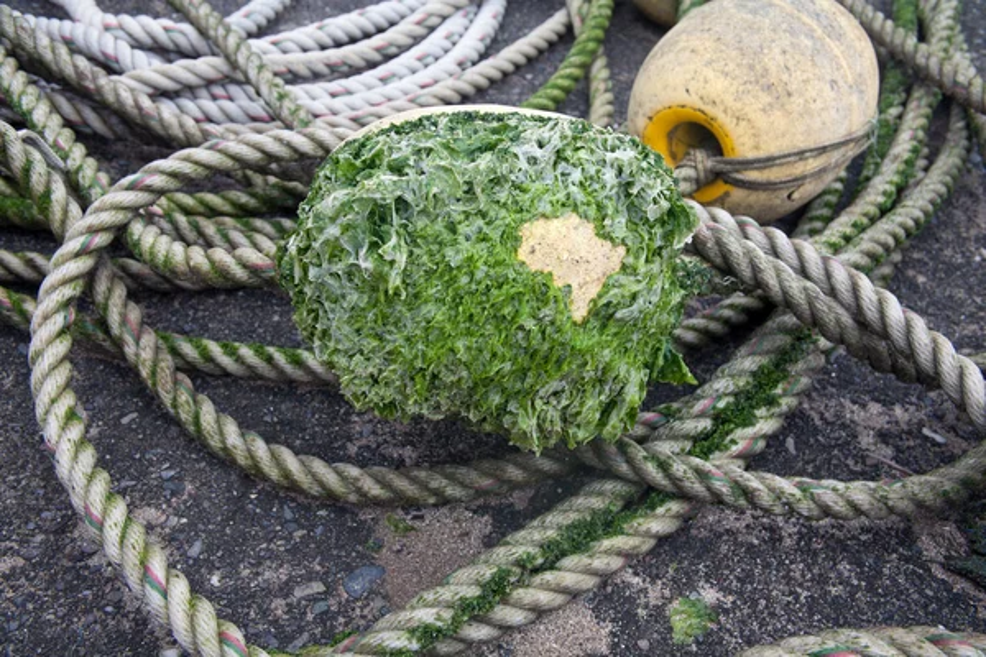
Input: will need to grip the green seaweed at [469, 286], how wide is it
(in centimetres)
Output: 25 cm.
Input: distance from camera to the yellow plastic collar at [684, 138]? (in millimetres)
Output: 1091 mm.
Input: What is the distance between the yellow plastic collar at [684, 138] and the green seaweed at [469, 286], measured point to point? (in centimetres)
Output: 36 cm.
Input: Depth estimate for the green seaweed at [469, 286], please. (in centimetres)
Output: 80 cm.
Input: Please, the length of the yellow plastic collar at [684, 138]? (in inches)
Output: 3 in.
